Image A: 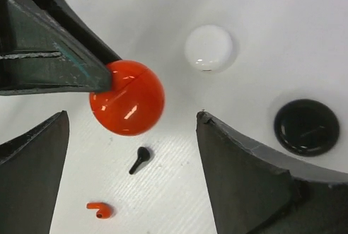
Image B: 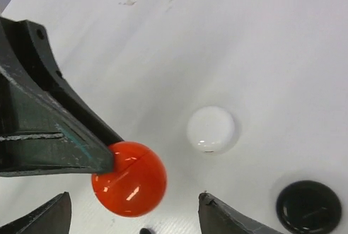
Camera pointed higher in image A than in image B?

no

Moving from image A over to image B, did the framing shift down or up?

up

